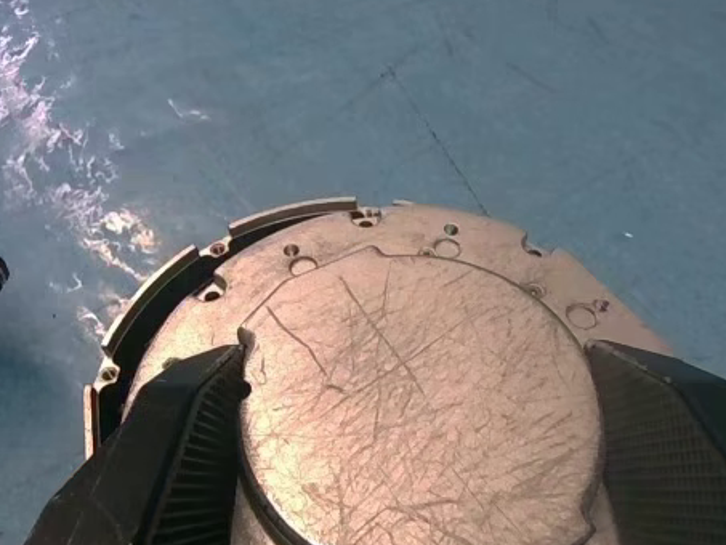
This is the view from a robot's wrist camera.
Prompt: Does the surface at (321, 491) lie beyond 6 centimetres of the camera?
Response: yes

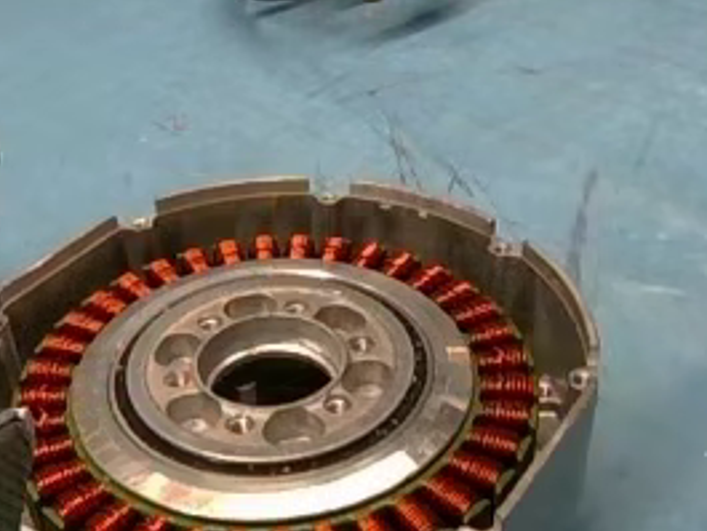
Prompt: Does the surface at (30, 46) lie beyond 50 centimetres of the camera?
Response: no

